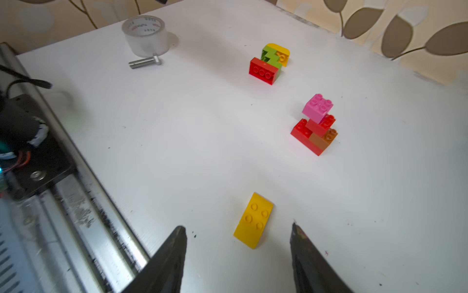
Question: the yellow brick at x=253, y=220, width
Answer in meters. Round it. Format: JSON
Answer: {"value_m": 0.03}

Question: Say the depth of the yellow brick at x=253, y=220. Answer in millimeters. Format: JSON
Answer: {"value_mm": 223}

